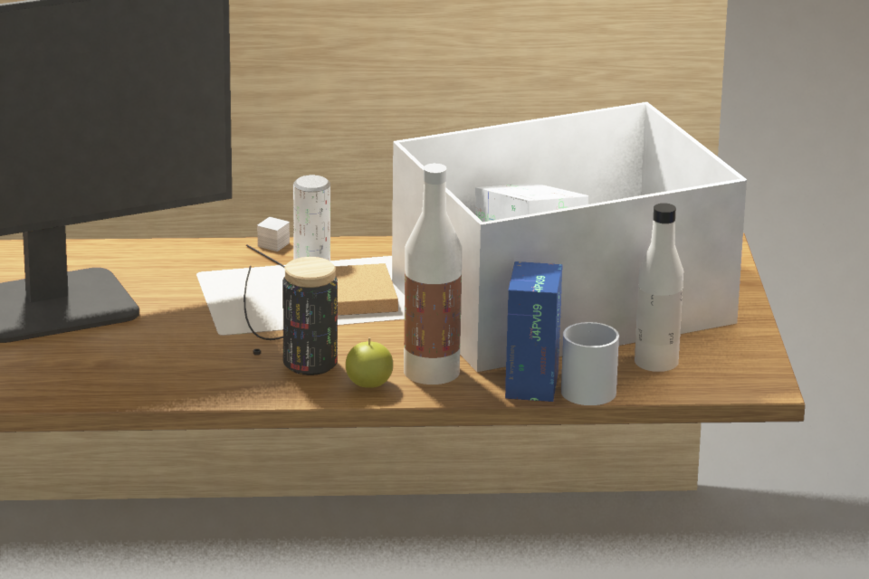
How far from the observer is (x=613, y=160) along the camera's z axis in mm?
4342

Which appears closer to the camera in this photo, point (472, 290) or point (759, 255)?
point (472, 290)

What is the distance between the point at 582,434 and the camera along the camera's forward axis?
4.988 meters

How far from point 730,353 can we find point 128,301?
2.772 ft

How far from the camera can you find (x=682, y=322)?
4.141m

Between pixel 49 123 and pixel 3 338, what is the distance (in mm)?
303

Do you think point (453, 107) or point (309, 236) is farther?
point (453, 107)

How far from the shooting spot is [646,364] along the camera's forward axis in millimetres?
4046

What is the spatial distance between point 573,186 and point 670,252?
1.246 ft

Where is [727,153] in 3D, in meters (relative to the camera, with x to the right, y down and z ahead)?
(0.624, -0.290, 6.350)

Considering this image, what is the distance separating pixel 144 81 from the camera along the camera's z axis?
13.462 feet

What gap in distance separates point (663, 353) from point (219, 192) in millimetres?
681

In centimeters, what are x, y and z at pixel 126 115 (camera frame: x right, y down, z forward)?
(-42.6, -24.1, 411.3)

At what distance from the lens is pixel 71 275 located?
4.265m

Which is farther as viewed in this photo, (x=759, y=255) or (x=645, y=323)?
(x=759, y=255)

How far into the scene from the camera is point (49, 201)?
162.18 inches

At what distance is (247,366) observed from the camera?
4.041 m
